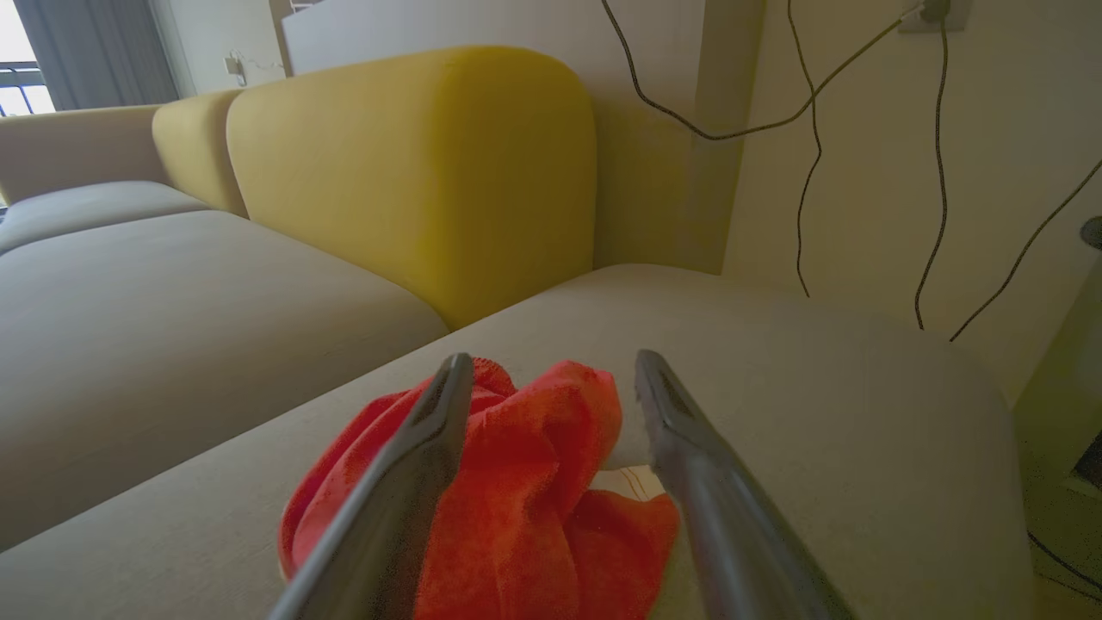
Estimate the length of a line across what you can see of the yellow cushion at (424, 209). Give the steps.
Real span ≈ 40.6 cm
Opposite edges: (397, 58), (445, 322)
Span in pixels = √((445 − 397)² + (322 − 58)²) = 268 px
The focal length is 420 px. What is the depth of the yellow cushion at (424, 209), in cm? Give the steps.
Depth = focal length × real span ÷ span in pixels = 420 × 40.6 ÷ 268 = 63.6 cm
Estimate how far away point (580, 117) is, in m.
0.66
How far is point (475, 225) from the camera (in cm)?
60.5
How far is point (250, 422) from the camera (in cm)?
44.9
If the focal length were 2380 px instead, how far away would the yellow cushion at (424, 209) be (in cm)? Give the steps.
Depth = focal length × real span ÷ span in pixels = 2380 × 40.6 ÷ 268 = 360.6 cm
